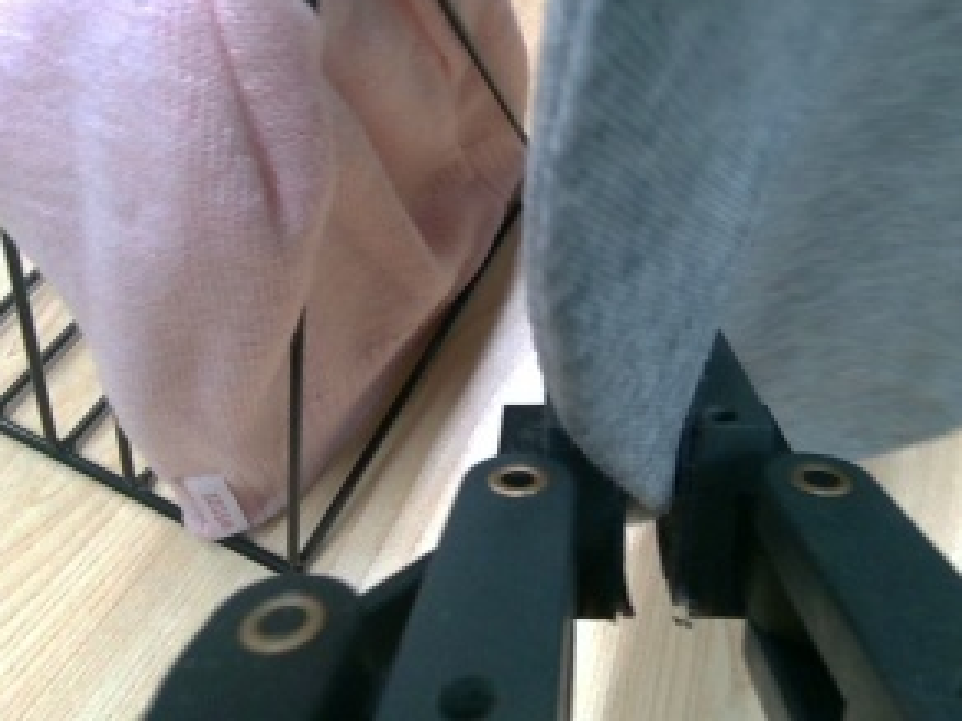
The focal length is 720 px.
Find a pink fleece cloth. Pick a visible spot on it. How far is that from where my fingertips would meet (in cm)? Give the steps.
Where the fingertips would meet: pixel (615, 372), depth: about 11.4 cm
Pink fleece cloth: pixel (242, 153), depth: about 12.0 cm
Forward = object depth - fingertip depth = 12.0 - 11.4 = 0.6 cm
Right of the fingertips: about -6.2 cm
Down from the fingertips: about -3.7 cm
Total distance = sqrt(forward^2 + right^2 + down^2) = sqrt(0.6^2 + (-6.2)^2 + (-3.7)^2) = 7.2 cm
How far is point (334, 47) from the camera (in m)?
0.16
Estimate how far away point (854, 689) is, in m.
0.05
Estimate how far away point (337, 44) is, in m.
0.16
